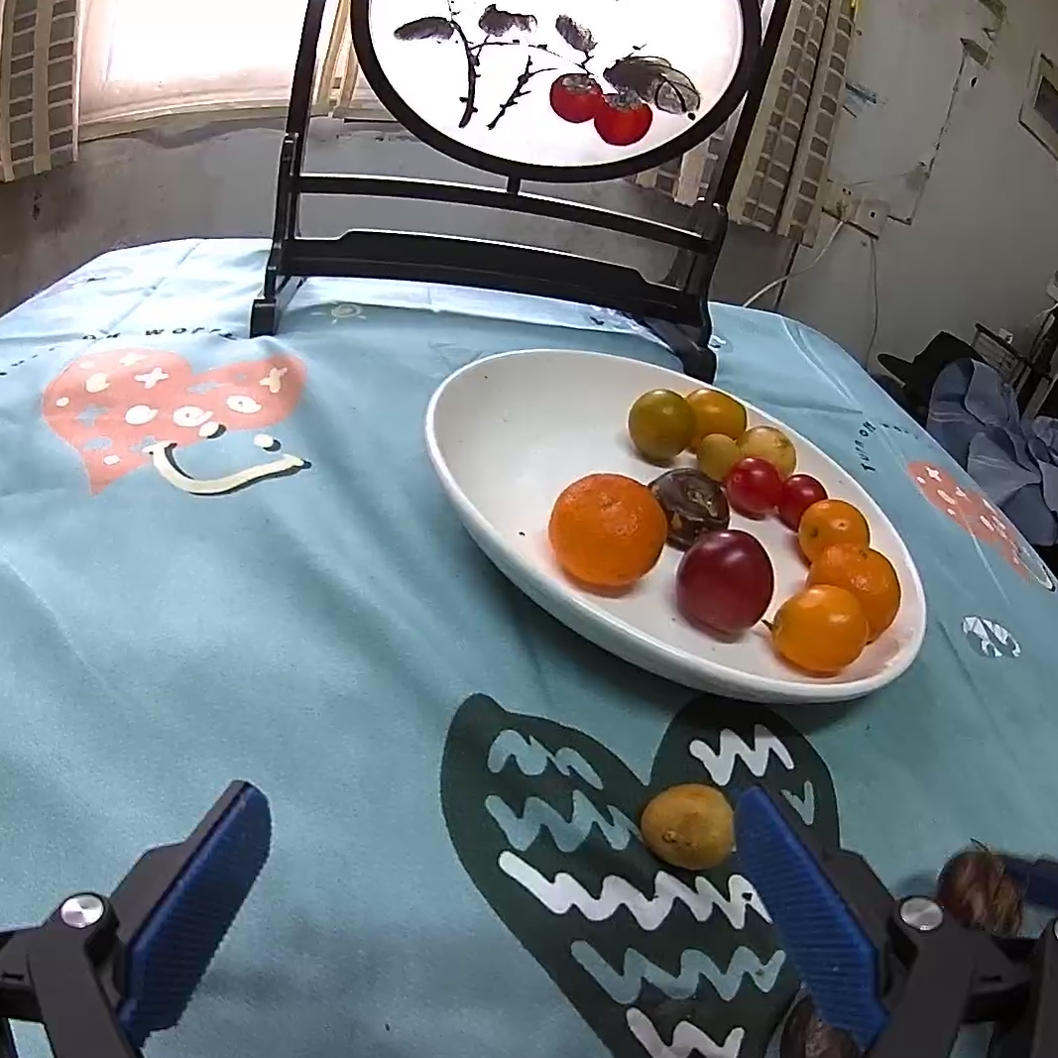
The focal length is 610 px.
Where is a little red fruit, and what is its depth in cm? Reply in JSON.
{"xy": [799, 489], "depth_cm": 29.8}
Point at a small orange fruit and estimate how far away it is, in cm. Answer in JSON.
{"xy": [607, 525], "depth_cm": 21.9}
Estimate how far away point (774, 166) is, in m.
0.729
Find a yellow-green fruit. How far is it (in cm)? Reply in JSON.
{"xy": [684, 825], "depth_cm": 16.0}
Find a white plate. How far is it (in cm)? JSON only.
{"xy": [519, 426], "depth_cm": 31.2}
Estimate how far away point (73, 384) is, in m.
0.265
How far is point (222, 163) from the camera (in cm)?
75.2
